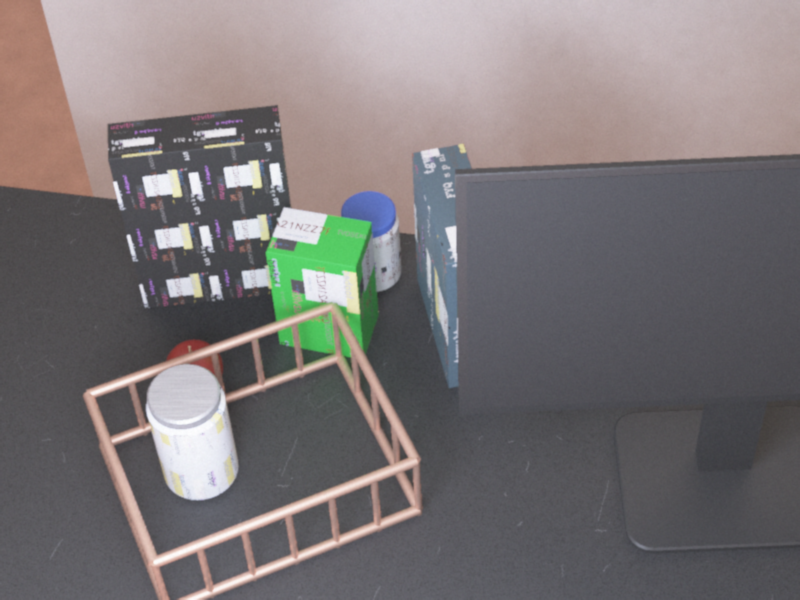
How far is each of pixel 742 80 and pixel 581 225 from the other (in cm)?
82.5

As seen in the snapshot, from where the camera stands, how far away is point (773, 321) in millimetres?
1516

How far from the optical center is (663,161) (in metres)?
1.354

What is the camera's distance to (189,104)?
93.49 inches

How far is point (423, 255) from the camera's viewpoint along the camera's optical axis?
5.967ft

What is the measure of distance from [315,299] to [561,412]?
0.292 meters

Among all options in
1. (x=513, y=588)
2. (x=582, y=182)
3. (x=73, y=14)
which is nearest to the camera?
(x=582, y=182)

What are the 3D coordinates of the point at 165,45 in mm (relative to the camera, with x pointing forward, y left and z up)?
(2291, 324, 351)

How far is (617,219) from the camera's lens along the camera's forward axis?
140.0 cm

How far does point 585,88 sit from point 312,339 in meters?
0.598

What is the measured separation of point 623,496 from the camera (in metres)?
1.714

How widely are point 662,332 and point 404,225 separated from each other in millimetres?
1008

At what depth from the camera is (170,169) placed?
5.688ft

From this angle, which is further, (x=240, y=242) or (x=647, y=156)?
(x=647, y=156)

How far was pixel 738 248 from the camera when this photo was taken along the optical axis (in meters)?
1.434

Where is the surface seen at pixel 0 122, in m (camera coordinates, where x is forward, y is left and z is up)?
(3.000, 0.722, 0.321)

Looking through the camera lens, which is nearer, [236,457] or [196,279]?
[236,457]

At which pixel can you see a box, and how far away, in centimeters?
(200,201), 177.7 centimeters
